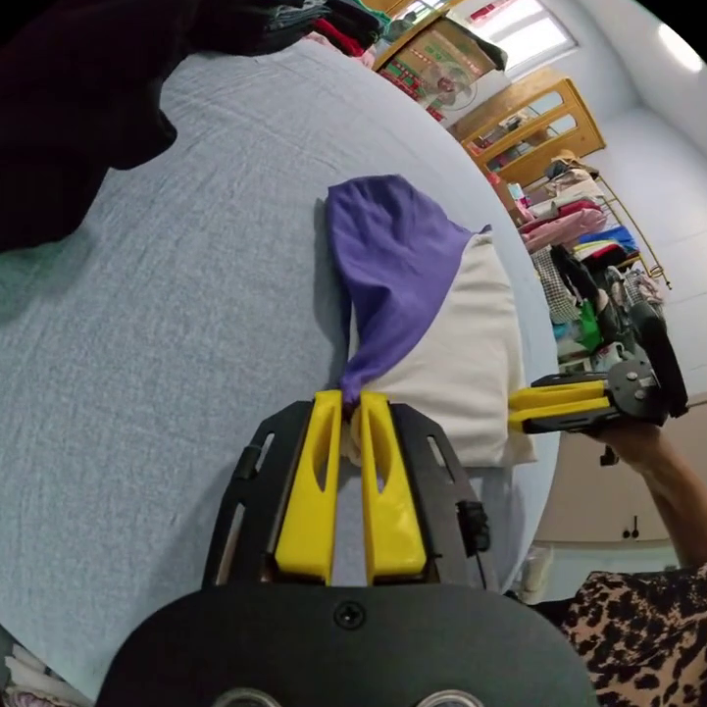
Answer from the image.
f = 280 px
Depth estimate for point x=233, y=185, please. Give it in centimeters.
~18.3 centimeters

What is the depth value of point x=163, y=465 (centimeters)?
~10.5 centimeters

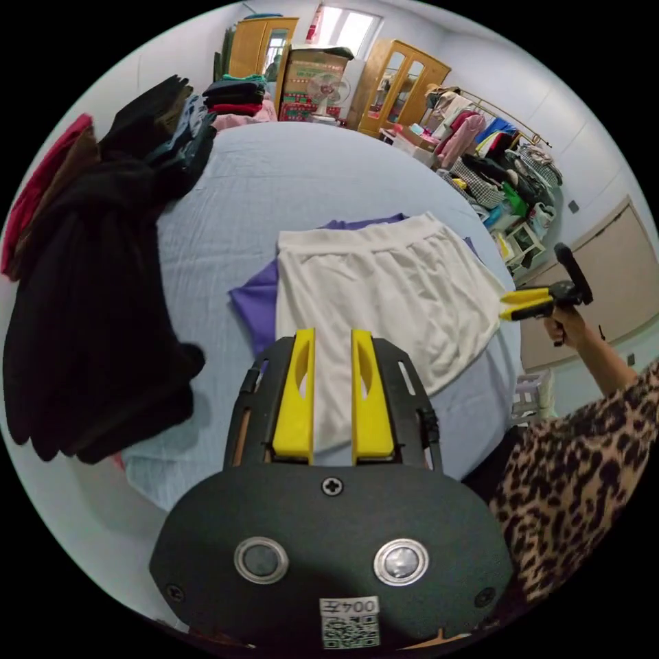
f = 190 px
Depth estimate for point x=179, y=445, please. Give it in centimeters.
~17.5 centimeters

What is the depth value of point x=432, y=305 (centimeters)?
~30.0 centimeters

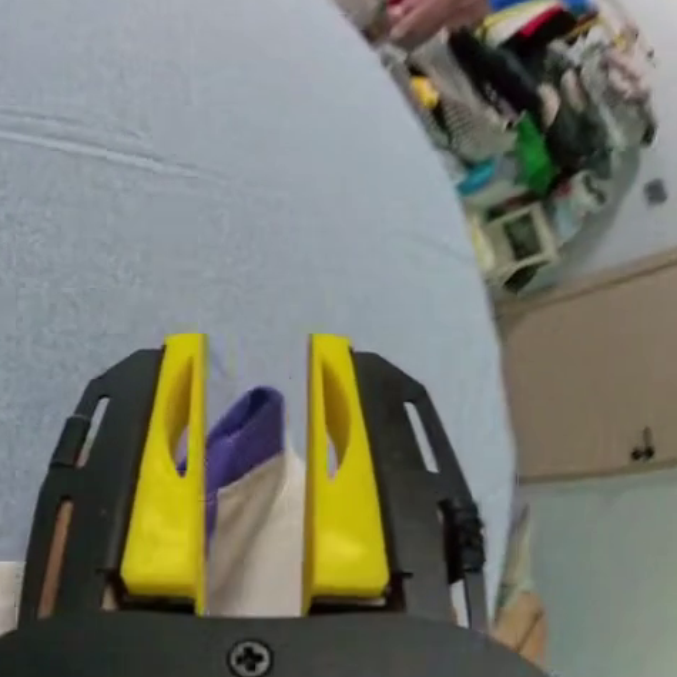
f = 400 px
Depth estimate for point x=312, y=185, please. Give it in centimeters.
~30.6 centimeters

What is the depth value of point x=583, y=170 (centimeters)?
~147.6 centimeters

